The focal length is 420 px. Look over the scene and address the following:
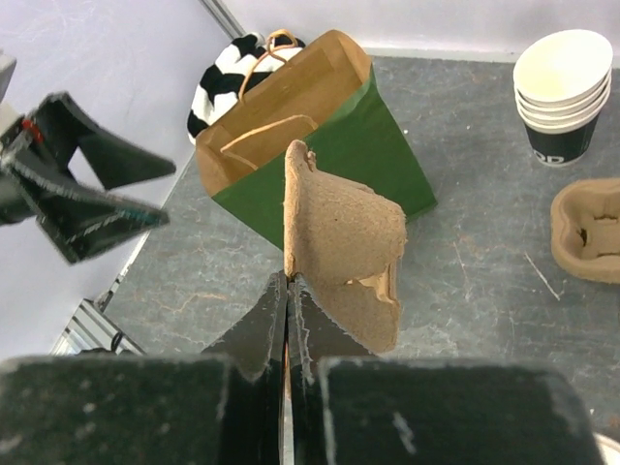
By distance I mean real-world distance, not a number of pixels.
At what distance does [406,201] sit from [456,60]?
0.978 ft

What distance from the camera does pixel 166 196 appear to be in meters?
0.949

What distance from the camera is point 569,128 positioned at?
1.572ft

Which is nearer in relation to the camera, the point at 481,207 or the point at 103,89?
the point at 481,207

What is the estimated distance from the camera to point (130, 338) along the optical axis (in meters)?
0.811

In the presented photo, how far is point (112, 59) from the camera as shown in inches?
32.38

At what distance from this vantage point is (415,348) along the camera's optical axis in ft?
1.831

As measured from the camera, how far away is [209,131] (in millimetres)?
534

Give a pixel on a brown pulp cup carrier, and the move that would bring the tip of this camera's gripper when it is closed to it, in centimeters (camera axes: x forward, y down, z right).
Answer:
(339,228), offset (0.1, -1.9, 1.8)

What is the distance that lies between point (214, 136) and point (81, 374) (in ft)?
1.746

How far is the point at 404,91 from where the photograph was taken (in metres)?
0.739

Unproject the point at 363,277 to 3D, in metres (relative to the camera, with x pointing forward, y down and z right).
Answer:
(0.161, 0.017, 0.020)

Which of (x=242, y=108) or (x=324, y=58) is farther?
(x=242, y=108)

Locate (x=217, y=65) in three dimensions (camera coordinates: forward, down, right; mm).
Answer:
(882, -356, -197)

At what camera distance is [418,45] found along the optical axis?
762 millimetres

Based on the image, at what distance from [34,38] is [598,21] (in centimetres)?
88.1

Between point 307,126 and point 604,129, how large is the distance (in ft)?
1.275
